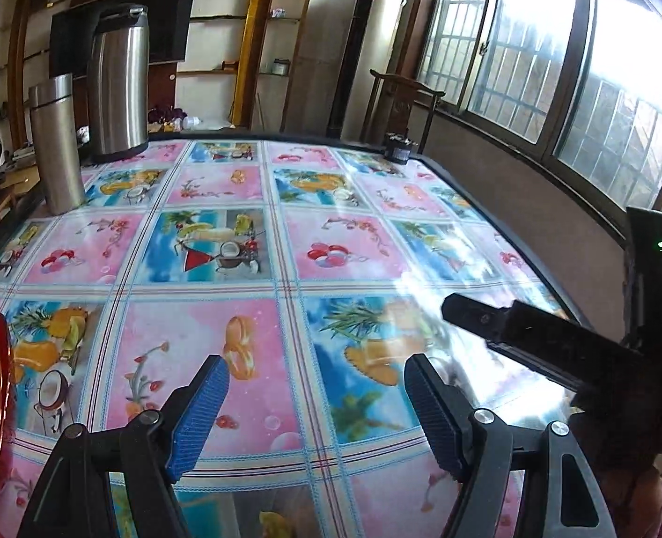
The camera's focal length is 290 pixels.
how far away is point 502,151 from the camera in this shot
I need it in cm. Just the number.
111.7
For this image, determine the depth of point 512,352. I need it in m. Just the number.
0.103
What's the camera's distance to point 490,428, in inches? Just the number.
2.4
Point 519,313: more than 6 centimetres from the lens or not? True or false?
true
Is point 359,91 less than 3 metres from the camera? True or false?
true
